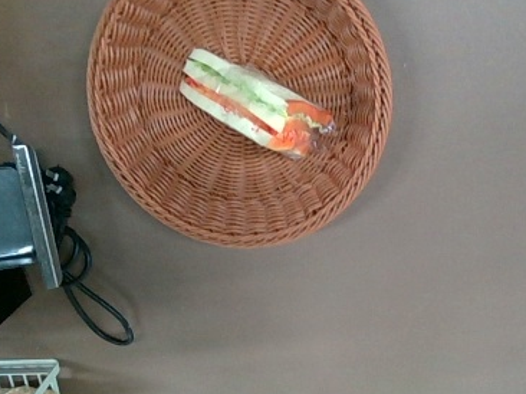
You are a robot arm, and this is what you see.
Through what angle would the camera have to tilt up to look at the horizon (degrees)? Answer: 72 deg
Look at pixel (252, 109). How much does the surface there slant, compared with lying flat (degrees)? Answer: 42 deg
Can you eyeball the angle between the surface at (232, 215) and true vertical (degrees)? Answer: 41 deg
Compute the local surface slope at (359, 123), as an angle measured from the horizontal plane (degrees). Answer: 53 deg
